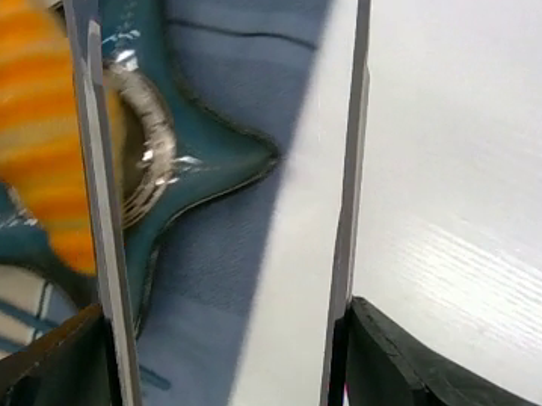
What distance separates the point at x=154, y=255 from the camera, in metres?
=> The distance between the lens and the point at x=154, y=255 is 0.315 metres.
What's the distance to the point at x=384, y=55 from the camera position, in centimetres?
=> The camera is separated from the point at x=384, y=55 by 34.9 centimetres.
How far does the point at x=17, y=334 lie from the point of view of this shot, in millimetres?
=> In camera coordinates, the point at x=17, y=334 has a depth of 344 millimetres.
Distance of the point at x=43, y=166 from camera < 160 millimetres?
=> No.
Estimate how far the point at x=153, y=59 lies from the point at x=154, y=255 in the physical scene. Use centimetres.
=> The straight-line distance between the point at x=154, y=255 and the point at x=153, y=59 is 10.9 centimetres.
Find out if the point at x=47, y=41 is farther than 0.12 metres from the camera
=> Yes.
